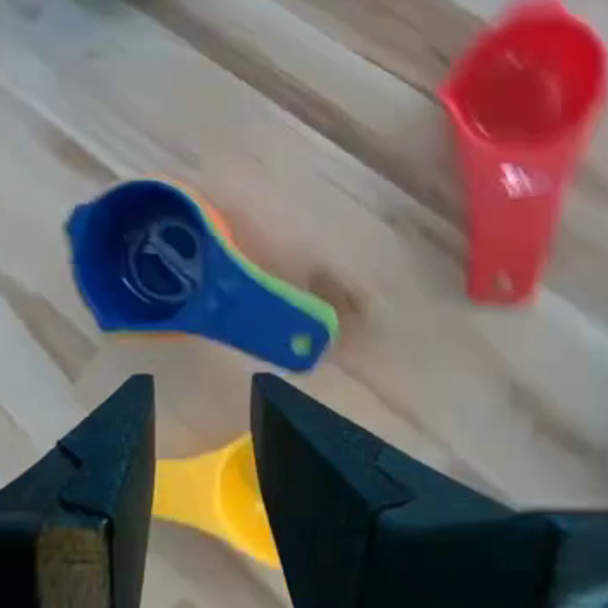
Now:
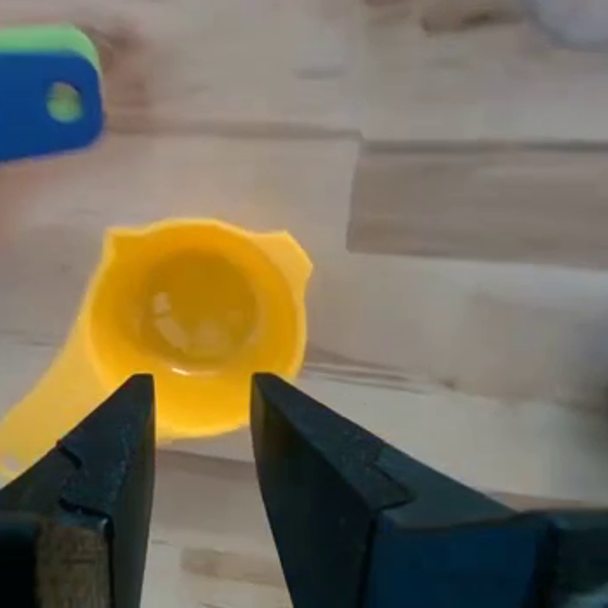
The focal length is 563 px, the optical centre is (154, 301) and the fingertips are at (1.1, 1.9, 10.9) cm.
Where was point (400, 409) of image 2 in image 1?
out of view
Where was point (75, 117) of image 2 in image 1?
[303, 353]
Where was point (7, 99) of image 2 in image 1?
[273, 325]
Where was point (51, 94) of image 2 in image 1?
[297, 335]
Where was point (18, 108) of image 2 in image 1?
[276, 332]
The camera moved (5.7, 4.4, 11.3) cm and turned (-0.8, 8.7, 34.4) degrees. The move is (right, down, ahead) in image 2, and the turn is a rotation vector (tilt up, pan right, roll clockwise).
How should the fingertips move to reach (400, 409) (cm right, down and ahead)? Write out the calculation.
Same point in image 1: out of view, so can't triangulate
Depth ≈ 21.6 cm
Right of the camera = (x - centre x) · depth / focal length = (400 - 154) · 21.6 / 563 = 9.4 cm
Down from the camera = (y - centre y) · depth / focal length = (409 - 301) · 21.6 / 563 = 4.1 cm
Offset = (right, down, depth) - fingertips = (9.4, 4.1, 21.6) - (1.1, 1.9, 10.9) = (8.3, 2.2, 10.7) cm
Is that point where the fingertips would close? no
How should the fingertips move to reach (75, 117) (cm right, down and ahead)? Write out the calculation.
Same point in image 1: (303, 353)
Lens distortion: small
Without the rotation = (303, 353) rotated by (0.8, -8.7, -34.4) degrees = (220, 278)
Parallax in y = 278 - 117 = 161 px
Pixels from centre = 278 - 301 = -23 px
Depth = (focal length · move down - pixels from centre · move ahead) / parallax = (563 · 4.4 - (-23) · 11.3) / 161 = (2477.2 - (-259.9)) / 161 = 2737.1 / 161 = 17.0 cm
Right of the camera = (x - centre x) · depth / focal length = (75 - 154) · 17.0 / 563 = -2.4 cm
Down from the camera = (y - centre y) · depth / focal length = (117 - 301) · 17.0 / 563 = -5.6 cm
Offset = (right, down, depth) - fingertips = (-2.4, -5.6, 17.0) - (1.1, 1.9, 10.9) = (-3.5, -7.5, 6.1) cm
Is that point where the fingertips would close? no
